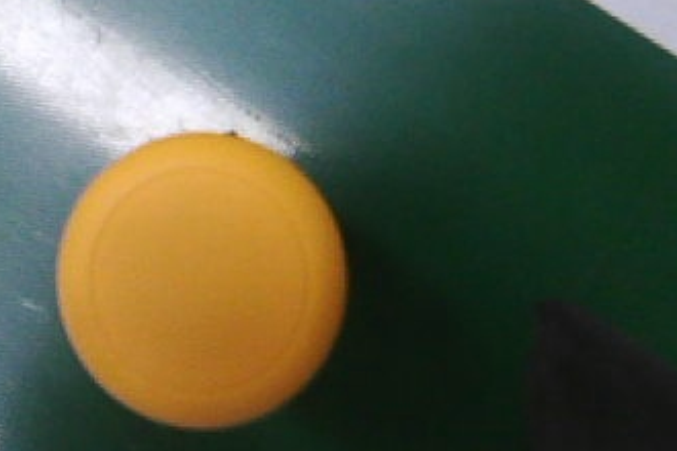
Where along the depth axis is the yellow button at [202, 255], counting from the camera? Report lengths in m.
Roughly 0.144 meters.

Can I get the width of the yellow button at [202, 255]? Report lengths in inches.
Roughly 1.7 inches.

